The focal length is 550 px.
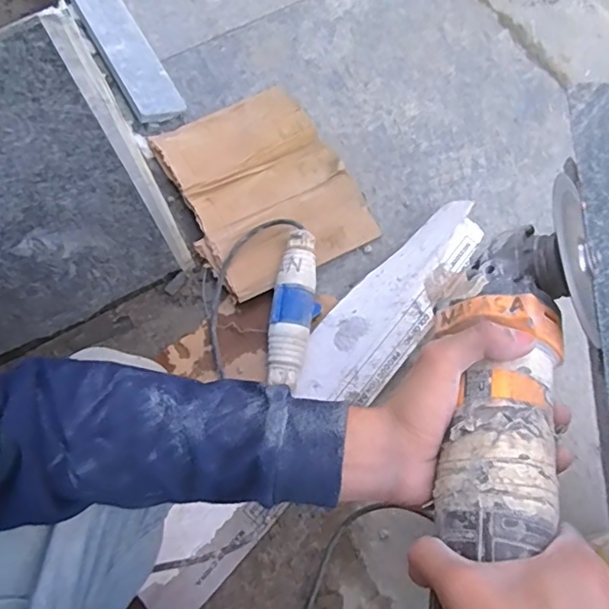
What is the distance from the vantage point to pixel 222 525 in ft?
1.991

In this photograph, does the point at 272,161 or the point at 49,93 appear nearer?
the point at 49,93

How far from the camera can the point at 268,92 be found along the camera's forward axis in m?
0.835

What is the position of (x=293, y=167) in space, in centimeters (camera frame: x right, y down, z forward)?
(-1.6, -19.1, 76.4)

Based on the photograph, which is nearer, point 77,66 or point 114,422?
point 114,422

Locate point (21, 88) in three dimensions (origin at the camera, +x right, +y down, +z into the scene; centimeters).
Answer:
(-20.2, -15.4, 38.8)

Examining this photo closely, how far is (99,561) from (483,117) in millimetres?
757

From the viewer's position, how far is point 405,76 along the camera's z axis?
84.9cm

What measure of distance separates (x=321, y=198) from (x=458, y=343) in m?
0.476

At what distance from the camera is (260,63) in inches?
33.89

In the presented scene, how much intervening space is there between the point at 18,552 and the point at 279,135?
610mm

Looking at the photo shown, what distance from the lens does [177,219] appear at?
76.1 centimetres

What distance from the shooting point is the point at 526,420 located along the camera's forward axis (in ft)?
0.950

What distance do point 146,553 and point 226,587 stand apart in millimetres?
227

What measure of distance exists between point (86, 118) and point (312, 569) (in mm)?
511

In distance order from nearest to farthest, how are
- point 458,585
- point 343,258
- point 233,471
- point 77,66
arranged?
point 458,585 → point 233,471 → point 77,66 → point 343,258

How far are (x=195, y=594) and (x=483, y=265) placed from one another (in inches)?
18.64

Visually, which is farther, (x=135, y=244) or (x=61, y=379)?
(x=135, y=244)

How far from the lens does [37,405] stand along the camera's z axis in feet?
1.026

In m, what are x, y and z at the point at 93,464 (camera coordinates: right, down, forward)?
(-0.123, 0.093, 0.314)

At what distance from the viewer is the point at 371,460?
0.302 m

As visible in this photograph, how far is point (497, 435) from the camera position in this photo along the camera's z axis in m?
0.286

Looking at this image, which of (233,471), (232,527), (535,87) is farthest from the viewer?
(535,87)
